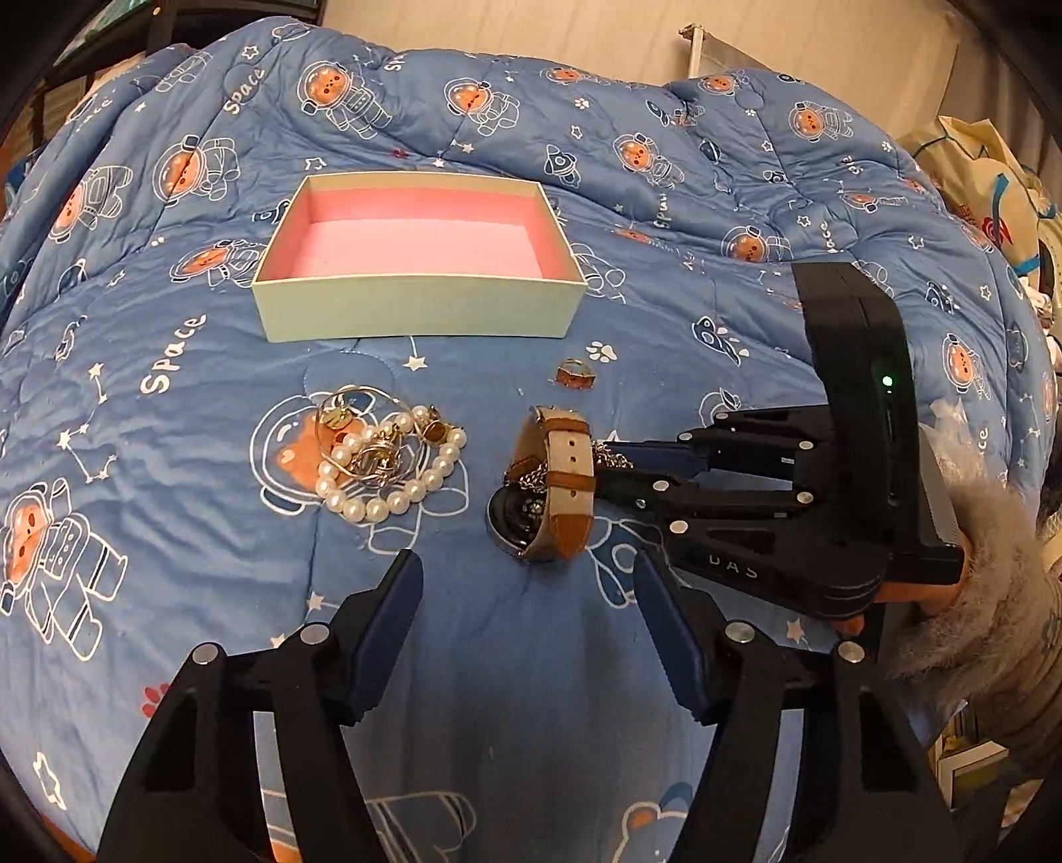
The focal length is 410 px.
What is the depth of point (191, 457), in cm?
14.4
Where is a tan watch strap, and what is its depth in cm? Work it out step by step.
Position in the image: (555, 439)
Edges: (545, 407), (554, 558)
Size in pixels = sqrt((554 - 545)**2 + (558 - 407)**2) = 151 px
Physical size ~ 5.5 cm
Depth = focal length * physical size / size in pixels = 410 * 5.5 / 151 = 14.9 cm
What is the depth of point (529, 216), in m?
0.321
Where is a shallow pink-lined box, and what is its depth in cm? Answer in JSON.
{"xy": [370, 253], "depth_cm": 27.2}
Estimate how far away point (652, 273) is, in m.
0.338
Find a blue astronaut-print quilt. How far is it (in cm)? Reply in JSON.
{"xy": [529, 732], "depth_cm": 11.6}
